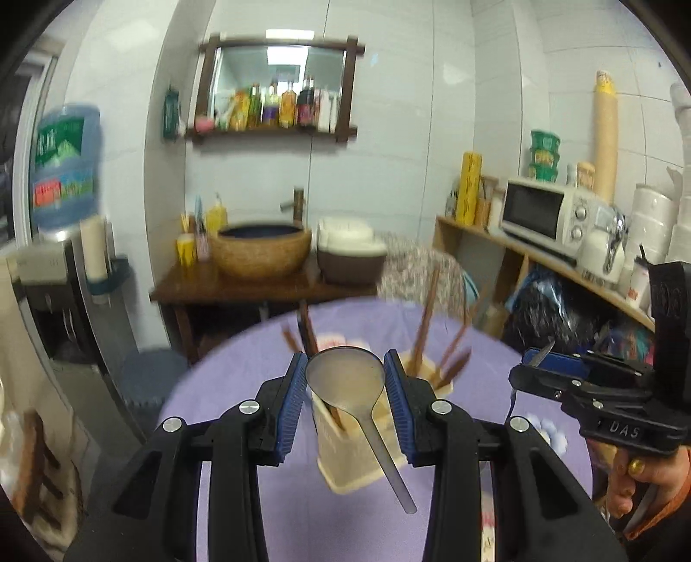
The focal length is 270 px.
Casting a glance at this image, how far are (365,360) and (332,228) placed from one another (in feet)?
2.427

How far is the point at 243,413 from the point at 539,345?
898 millimetres

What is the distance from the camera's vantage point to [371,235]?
0.832 m

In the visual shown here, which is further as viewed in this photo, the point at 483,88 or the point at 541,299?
the point at 483,88

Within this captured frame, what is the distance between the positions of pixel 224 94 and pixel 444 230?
4.353 ft

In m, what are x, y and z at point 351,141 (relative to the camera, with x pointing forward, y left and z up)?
(1.097, -0.025, 0.692)

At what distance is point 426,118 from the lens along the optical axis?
1110mm

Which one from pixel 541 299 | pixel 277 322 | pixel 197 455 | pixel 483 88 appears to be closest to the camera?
pixel 197 455

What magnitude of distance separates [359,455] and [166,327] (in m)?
0.925

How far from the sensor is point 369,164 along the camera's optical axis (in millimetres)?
1162

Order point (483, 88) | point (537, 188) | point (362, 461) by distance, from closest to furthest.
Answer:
point (362, 461)
point (537, 188)
point (483, 88)

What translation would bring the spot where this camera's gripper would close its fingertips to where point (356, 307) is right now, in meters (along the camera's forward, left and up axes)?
(0.555, -0.026, -0.011)

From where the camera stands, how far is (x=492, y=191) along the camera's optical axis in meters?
1.061

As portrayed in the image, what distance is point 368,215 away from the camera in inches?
49.97

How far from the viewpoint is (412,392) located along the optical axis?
8.7 cm

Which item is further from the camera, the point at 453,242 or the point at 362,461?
the point at 453,242

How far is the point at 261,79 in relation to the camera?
876 mm

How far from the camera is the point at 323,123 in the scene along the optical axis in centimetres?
96.6

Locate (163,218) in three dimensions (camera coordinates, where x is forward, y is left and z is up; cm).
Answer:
(80.9, 69.7, 27.4)

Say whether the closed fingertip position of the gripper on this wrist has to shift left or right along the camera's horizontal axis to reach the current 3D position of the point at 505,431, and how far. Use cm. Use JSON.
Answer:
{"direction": "right", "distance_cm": 4.9}

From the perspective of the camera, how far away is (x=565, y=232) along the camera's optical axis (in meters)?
0.668

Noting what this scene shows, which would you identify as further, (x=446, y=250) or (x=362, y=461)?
(x=446, y=250)

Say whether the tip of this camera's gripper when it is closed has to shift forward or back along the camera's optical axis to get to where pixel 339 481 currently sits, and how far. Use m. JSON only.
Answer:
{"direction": "forward", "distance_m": 0.127}

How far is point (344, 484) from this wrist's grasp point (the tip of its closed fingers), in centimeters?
24.9

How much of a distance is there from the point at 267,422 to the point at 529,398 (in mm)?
553

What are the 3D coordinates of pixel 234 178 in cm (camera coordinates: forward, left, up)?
(104.3, 50.4, 50.2)

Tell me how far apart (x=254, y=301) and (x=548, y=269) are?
126.6 cm
